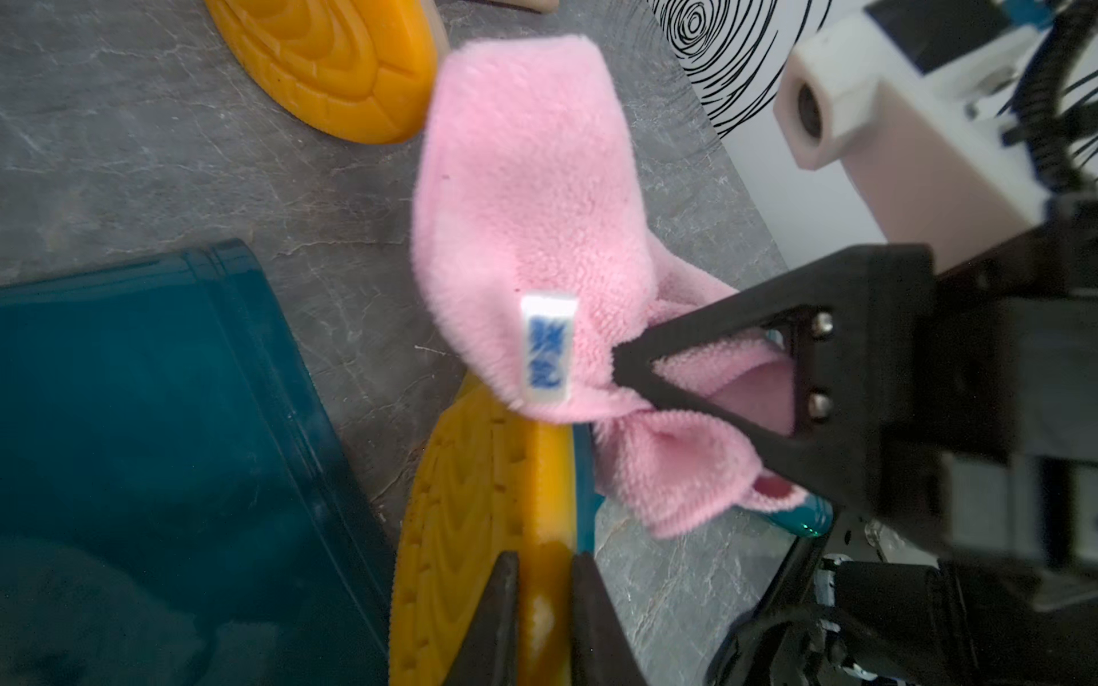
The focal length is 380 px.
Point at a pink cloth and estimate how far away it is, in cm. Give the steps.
Pixel: (528, 210)
Opposite edges: (446, 60), (706, 520)
Span in the image = √((706 - 446)² + (520 - 60)²) = 528 px
Physical span ≈ 14.3 cm
Depth = focal length · physical span / span in the image = 380 · 14.3 / 528 = 10.3 cm
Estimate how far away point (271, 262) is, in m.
0.163
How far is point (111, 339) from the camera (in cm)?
10.9
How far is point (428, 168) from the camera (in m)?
0.104
